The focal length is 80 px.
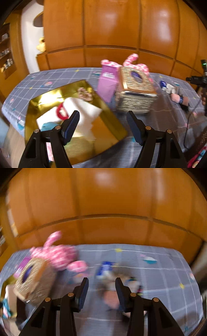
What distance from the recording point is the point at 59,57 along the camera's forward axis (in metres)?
0.562

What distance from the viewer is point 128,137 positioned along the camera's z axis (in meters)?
0.188

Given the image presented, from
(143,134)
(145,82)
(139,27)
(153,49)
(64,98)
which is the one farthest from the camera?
(153,49)

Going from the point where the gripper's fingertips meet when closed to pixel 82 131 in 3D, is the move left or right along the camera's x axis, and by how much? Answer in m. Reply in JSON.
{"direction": "left", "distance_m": 0.048}

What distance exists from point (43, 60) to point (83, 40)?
46.1 cm

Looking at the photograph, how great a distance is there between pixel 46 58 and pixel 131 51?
74.1 cm

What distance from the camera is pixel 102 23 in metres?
0.385

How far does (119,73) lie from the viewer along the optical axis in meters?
0.276

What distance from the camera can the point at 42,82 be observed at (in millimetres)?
443

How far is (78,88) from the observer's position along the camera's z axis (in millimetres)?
341

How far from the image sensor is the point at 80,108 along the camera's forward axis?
8.45 inches

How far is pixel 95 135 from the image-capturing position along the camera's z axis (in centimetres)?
19.8

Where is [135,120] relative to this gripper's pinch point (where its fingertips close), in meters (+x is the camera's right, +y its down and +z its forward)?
(0.039, 0.002, -0.045)

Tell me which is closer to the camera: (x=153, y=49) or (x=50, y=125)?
(x=50, y=125)

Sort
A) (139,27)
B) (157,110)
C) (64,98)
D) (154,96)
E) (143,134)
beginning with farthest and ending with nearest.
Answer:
(139,27), (64,98), (157,110), (154,96), (143,134)

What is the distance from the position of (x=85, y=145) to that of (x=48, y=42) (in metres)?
0.770

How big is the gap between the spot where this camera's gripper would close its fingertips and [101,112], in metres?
0.137

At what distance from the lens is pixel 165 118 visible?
227mm

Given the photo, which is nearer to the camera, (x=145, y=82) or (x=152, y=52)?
(x=145, y=82)

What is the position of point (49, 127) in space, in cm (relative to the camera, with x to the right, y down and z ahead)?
(-13.7, 9.6, 15.4)

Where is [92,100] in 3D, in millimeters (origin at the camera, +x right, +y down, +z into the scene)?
(-40, 41, 304)

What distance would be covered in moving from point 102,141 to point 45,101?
0.949ft

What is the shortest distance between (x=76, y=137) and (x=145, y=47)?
2.120ft

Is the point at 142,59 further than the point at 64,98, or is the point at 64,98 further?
the point at 142,59

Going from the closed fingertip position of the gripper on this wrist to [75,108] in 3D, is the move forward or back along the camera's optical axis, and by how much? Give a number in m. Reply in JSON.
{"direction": "forward", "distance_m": 0.061}

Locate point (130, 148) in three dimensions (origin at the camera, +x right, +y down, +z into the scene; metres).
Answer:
(0.073, 0.155, 0.160)

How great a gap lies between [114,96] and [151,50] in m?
0.482
